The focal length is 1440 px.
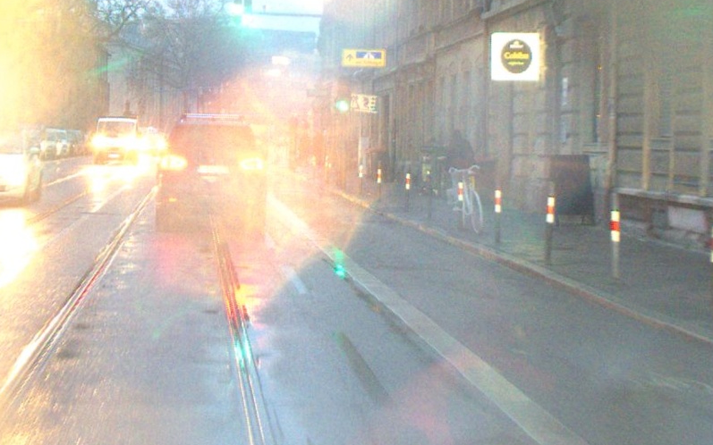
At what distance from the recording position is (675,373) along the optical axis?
401 inches

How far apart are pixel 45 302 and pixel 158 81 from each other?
1030 cm

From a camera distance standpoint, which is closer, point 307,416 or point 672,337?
point 307,416

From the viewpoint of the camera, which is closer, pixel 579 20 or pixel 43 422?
pixel 43 422

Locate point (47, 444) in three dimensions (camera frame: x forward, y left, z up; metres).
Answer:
(7.19, 1.54, -1.06)

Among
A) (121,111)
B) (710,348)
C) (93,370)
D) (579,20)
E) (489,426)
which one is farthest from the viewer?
(579,20)

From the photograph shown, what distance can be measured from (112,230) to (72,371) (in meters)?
13.4

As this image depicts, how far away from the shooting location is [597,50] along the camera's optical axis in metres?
27.3

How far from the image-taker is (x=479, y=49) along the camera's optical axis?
3659cm

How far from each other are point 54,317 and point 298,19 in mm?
33784

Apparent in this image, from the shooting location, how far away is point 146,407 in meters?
8.08

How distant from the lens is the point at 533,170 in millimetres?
31526

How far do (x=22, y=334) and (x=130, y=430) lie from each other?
3.52 m

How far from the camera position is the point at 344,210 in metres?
45.4

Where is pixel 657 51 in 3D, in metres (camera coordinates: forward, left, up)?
(22.86, -4.68, 2.55)

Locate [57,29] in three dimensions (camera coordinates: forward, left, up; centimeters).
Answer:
(5206, 1095, 675)

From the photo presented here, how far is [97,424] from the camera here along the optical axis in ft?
24.8

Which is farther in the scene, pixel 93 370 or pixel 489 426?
pixel 93 370

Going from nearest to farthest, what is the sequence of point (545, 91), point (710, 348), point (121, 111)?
point (710, 348), point (121, 111), point (545, 91)

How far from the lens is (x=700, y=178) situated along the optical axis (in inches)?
815

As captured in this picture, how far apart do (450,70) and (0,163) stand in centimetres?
1618

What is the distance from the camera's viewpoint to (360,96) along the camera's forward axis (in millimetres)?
50943

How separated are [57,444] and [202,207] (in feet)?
51.2
